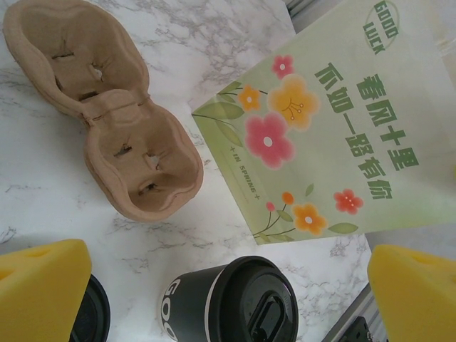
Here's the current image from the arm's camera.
Q: gripper to the coffee at column 239, row 308 move?? left right up down fwd back
[A] right by 1 centimetre; down by 11 centimetres; forward by 5 centimetres
[B] right by 1 centimetre; up by 11 centimetres; forward by 5 centimetres
A: A
Q: The bag at column 335, row 121 right of the gripper?
[A] Yes
[B] No
A: A
Q: Along the direction of approach, how far does the bag at column 335, row 121 lie ahead of the tips?
[A] 9 centimetres
[B] 18 centimetres
[C] 4 centimetres
[D] 2 centimetres
A: B
